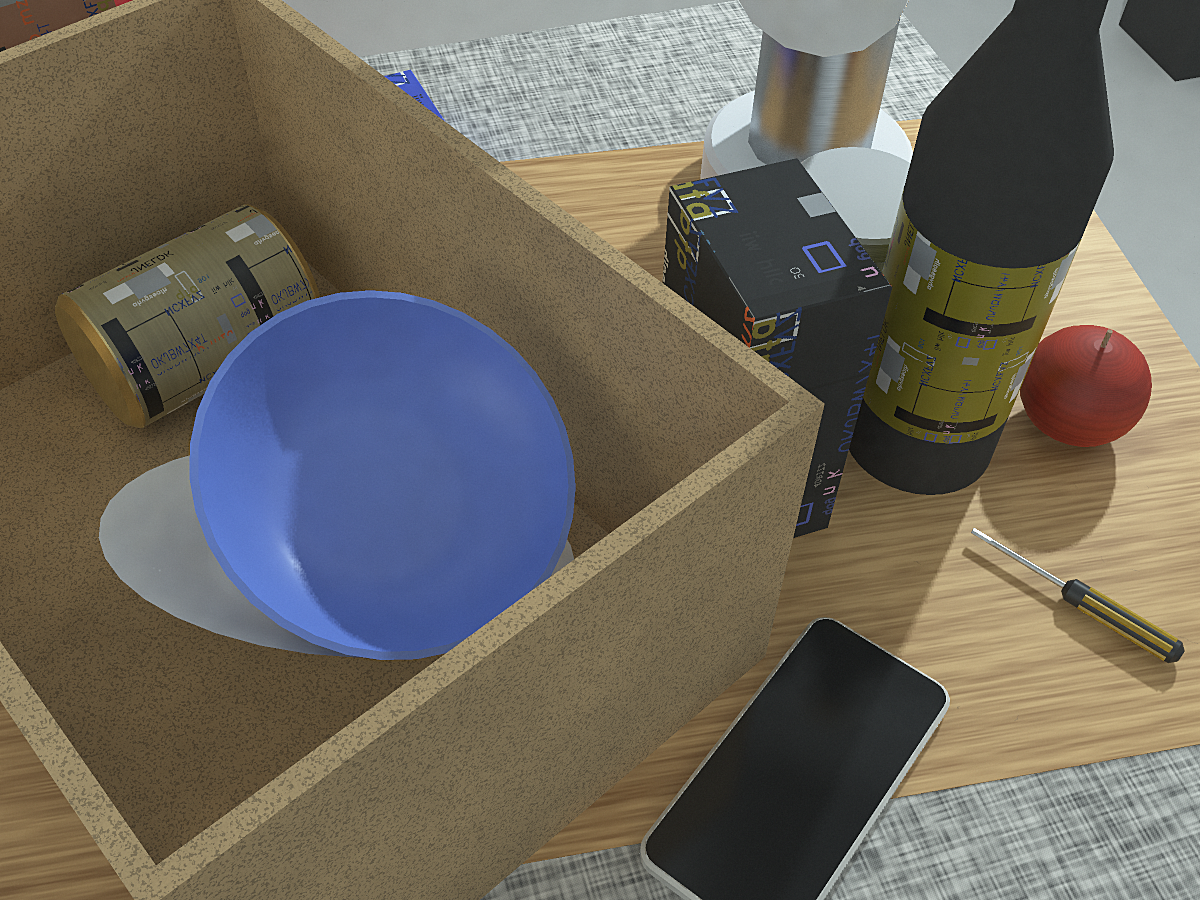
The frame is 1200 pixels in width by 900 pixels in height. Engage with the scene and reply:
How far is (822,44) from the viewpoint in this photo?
25.12 inches

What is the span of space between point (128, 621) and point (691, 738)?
0.257 metres

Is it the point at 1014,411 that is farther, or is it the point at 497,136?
the point at 497,136

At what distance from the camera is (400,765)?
0.369 metres

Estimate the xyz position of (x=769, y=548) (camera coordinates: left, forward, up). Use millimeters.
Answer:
(-65, 480, -38)

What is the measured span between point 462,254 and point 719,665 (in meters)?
0.213

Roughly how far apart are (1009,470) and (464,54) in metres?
0.468

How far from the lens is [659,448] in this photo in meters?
0.518

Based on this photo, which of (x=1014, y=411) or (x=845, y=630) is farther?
(x=1014, y=411)

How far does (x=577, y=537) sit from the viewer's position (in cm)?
59.8

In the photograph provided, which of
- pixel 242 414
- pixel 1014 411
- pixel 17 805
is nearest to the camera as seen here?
pixel 242 414

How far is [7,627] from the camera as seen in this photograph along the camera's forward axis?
1.839ft

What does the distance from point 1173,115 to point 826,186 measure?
2099mm

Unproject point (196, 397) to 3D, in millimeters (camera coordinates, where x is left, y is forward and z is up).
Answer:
(203, 632, 26)

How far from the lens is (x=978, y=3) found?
2.635 metres

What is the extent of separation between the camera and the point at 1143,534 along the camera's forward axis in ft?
1.997

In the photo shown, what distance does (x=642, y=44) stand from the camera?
87.0cm

